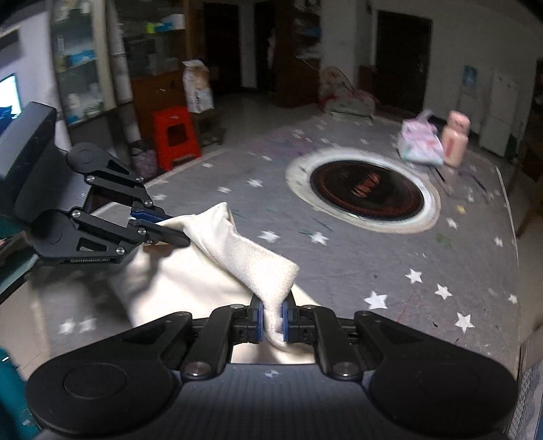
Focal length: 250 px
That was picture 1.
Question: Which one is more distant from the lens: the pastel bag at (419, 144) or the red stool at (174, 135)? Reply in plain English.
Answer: My answer is the red stool.

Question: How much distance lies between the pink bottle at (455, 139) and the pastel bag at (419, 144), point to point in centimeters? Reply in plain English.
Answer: Estimated: 12.8 cm.

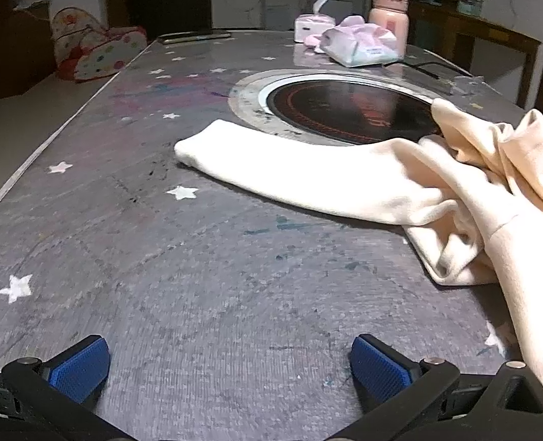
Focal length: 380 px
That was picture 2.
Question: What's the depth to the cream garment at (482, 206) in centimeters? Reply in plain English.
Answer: Close to 17.2 cm.

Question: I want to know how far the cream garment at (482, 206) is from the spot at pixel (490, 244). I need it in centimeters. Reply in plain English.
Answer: The distance is about 2.0 cm.

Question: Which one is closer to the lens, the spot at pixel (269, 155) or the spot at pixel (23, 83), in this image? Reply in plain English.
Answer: It looks like the spot at pixel (269, 155) is nearer.

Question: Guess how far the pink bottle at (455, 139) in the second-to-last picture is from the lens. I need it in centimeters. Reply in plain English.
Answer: 50.8 cm or so.

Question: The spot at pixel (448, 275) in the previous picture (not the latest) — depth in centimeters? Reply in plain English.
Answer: It's about 28.2 cm away.

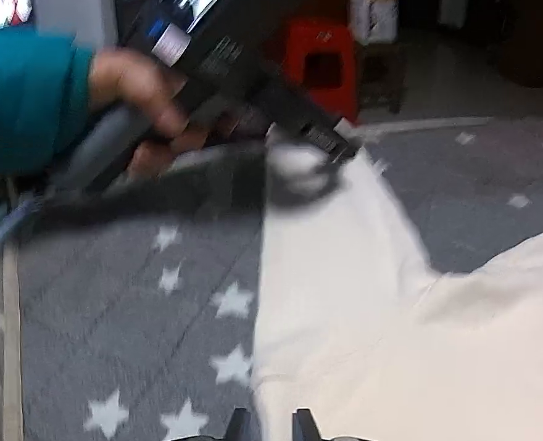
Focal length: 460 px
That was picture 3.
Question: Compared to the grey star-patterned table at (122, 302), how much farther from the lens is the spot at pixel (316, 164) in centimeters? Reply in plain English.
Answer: About 13.0 cm.

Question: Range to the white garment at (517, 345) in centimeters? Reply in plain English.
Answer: 21.5 cm, roughly.

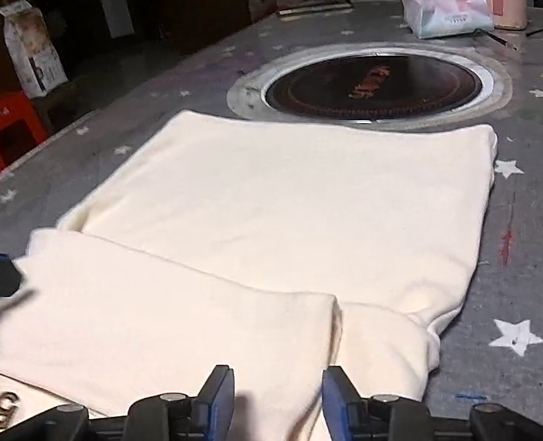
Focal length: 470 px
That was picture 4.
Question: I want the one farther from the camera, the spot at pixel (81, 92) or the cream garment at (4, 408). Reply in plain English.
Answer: The spot at pixel (81, 92) is deeper.

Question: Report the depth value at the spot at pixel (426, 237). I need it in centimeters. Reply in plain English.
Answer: The camera is 24.0 cm from the spot at pixel (426, 237).

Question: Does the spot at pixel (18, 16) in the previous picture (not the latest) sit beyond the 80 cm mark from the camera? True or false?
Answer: true

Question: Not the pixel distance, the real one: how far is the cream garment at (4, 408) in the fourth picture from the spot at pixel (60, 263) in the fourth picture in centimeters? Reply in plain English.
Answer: Somewhere around 9.6 cm.

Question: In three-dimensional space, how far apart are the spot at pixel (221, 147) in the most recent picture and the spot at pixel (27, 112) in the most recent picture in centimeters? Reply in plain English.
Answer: About 183.5 cm, straight-line.

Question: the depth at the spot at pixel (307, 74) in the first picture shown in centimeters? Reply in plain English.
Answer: Close to 335.0 cm.

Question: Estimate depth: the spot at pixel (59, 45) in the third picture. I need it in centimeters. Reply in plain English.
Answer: Close to 23.7 cm.

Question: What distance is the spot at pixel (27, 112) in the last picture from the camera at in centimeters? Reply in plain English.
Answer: Maybe 183.5 cm.

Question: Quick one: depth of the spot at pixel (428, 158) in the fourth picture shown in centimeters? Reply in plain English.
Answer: Roughly 30.6 cm.

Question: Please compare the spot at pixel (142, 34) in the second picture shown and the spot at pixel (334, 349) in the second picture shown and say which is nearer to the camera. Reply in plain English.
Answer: The nearer one is the spot at pixel (334, 349) in the second picture shown.

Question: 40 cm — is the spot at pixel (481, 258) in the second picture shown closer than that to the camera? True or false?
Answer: true

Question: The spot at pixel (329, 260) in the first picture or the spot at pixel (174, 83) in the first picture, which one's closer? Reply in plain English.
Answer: The spot at pixel (329, 260) in the first picture is nearer.

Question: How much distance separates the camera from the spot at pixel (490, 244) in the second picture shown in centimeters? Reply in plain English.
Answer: It's roughly 16.5 cm from the lens.

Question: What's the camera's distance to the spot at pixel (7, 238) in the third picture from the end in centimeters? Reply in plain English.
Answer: Somewhere near 20.6 cm.

